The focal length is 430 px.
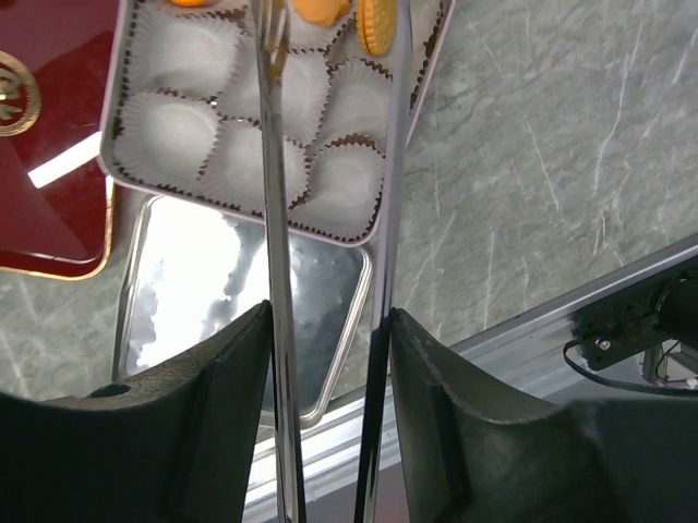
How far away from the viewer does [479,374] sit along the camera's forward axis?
0.089 m

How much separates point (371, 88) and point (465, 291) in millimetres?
190

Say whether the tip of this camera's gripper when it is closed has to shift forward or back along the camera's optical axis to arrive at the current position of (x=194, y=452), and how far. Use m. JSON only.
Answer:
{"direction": "back", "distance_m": 0.074}

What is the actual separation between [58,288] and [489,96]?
371 mm

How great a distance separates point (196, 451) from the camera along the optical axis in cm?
7.6

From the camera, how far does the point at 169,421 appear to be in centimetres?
6.4

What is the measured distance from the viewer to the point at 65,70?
286mm

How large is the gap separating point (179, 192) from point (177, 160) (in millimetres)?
22

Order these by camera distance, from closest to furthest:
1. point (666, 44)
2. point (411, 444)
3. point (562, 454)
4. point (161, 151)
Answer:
point (562, 454) → point (411, 444) → point (161, 151) → point (666, 44)

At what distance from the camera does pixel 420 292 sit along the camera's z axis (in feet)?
1.229

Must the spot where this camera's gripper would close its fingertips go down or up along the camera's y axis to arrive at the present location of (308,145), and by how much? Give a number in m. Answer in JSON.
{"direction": "up", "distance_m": 0.099}

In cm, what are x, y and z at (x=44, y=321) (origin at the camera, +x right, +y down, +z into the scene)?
(-24.6, 4.7, 34.3)

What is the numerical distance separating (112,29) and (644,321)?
0.501 m

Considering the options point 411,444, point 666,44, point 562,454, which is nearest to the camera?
point 562,454

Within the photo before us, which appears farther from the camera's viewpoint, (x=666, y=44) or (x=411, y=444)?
(x=666, y=44)

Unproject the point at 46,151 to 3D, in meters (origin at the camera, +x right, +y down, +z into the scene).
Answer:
(-0.215, -0.080, 0.301)

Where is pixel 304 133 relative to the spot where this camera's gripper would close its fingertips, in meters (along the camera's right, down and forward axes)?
(-0.023, -0.107, 0.141)

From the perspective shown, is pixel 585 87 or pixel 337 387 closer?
pixel 585 87

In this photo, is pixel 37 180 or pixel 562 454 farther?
pixel 37 180

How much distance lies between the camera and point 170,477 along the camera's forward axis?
66 mm

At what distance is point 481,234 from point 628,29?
190mm

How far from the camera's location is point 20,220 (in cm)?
31.4

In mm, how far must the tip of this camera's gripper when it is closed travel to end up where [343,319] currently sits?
225

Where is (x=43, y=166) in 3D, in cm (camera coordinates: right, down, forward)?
(-21.9, -7.1, 30.3)

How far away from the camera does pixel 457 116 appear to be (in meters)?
0.330

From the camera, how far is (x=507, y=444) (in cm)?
4.7

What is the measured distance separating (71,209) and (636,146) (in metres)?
0.455
